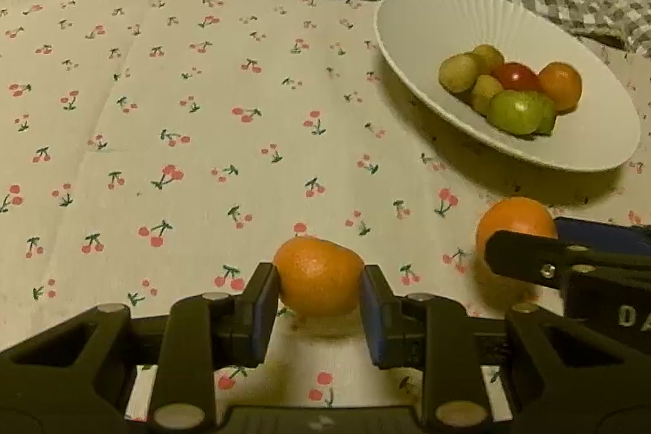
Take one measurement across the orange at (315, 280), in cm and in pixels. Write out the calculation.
Physical size ≈ 2.7 cm
Edge pixels: (310, 316), (322, 239)
Apparent size = √((322 − 310)² + (316 − 239)²) = 78 px
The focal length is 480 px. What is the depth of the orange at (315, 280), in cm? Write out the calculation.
Depth = focal length × physical size / apparent size = 480 × 2.7 / 78 = 16.6 cm
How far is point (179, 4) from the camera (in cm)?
35.9
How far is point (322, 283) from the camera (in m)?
0.15
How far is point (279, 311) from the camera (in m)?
0.20
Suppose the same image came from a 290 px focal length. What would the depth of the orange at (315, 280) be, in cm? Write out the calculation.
Depth = focal length × physical size / apparent size = 290 × 2.7 / 78 = 10.0 cm
